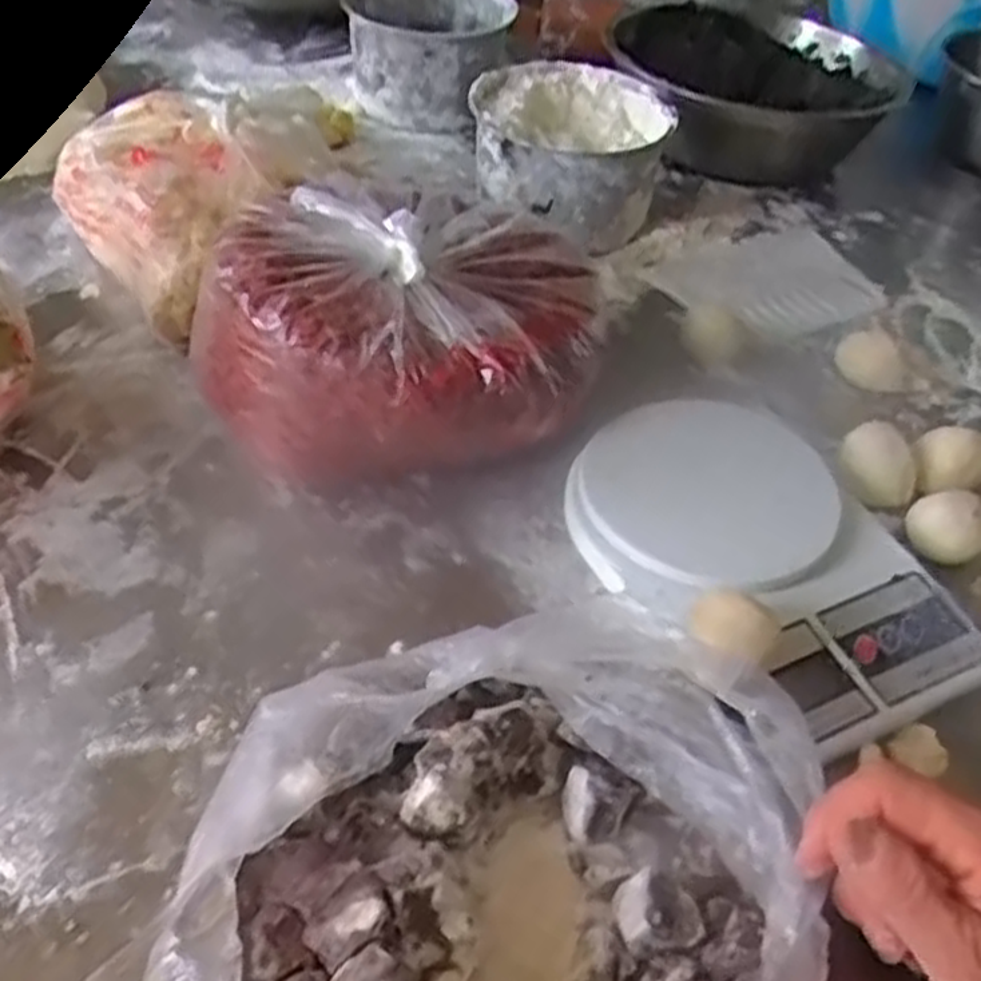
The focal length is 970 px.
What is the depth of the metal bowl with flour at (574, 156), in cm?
76.5
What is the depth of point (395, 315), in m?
0.502
